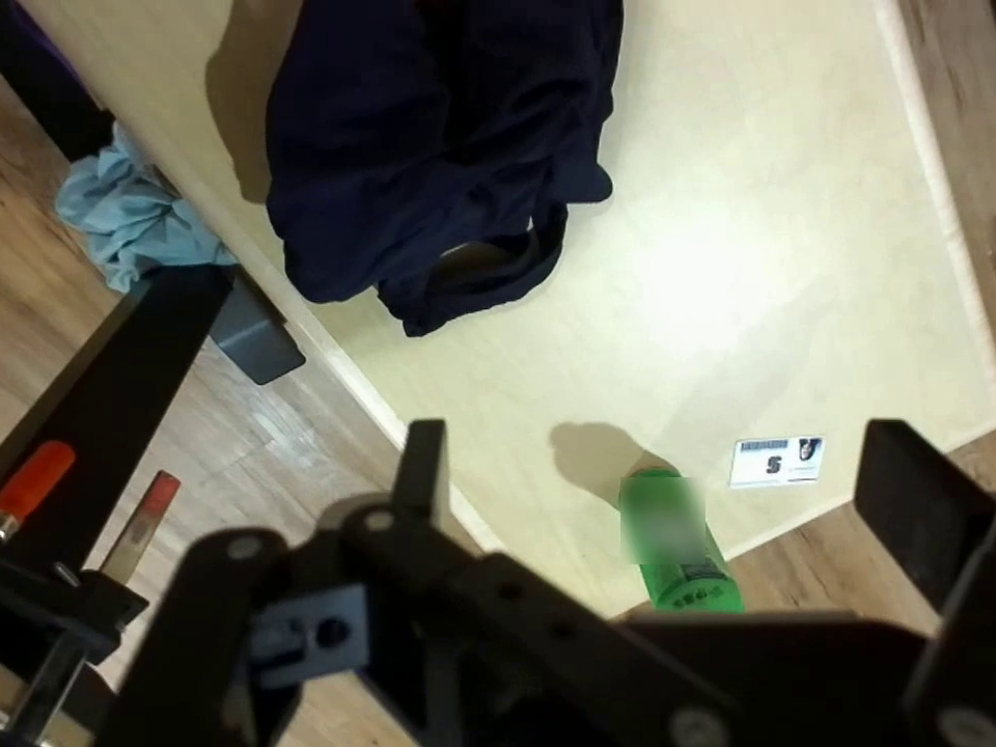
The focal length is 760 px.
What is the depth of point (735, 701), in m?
0.081
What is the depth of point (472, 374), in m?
0.638
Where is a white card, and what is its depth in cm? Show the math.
Location: (775, 463)
Edges: (732, 464), (822, 458)
Size in pixels = √((822 − 732)² + (464 − 458)²) = 90 px
True size ≈ 8.9 cm
Depth = focal length × true size / size in pixels = 760 × 8.9 / 90 = 75.2 cm
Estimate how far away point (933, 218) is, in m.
0.614
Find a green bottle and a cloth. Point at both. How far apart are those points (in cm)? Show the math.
Green bottle: at (669, 537), depth ≈ 62.4 cm
Cloth: at (439, 107), depth ≈ 41.7 cm
Offset across the image ≈ 32.7 cm
Depth offset = 62.4 − 41.7 = 20.7 cm
Straight-line distance = √(offset across the image² + depth offset²) = √(32.7² + 20.7²) = 38.7 cm
